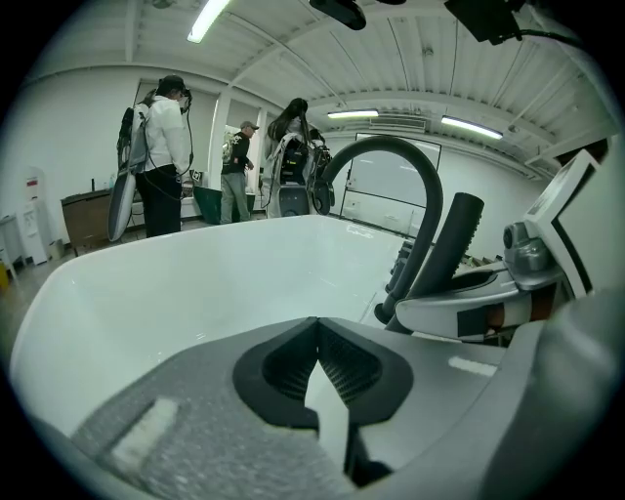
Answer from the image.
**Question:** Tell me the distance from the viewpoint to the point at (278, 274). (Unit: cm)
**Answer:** 83.9 centimeters.

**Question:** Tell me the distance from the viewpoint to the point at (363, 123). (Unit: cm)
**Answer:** 297.5 centimeters.

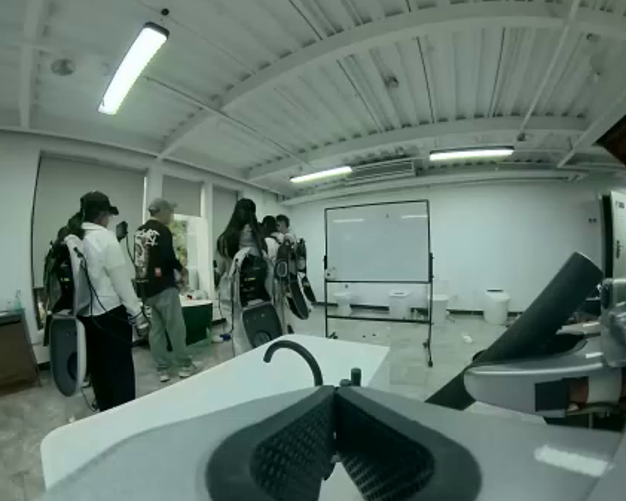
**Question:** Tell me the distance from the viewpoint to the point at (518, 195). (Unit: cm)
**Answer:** 300.6 centimeters.

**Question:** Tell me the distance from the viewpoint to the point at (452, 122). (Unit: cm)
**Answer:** 234.6 centimeters.

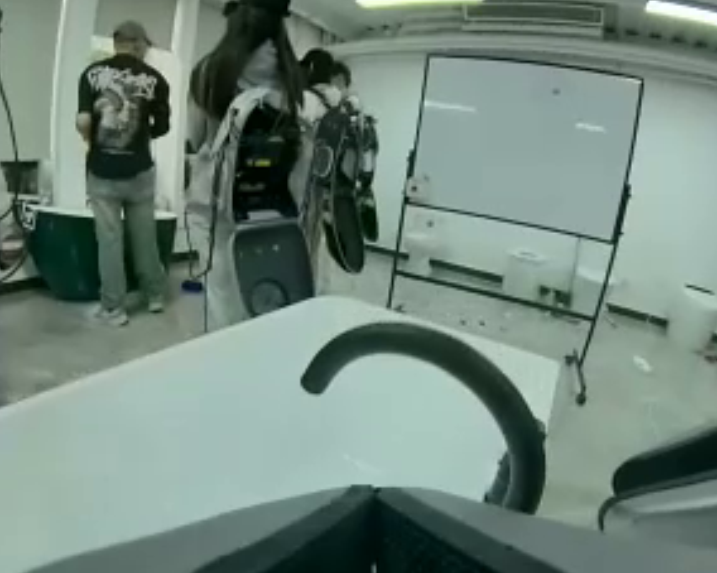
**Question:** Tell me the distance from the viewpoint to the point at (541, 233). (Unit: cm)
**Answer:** 336.4 centimeters.

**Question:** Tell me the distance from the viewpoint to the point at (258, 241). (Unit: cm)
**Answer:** 125.7 centimeters.

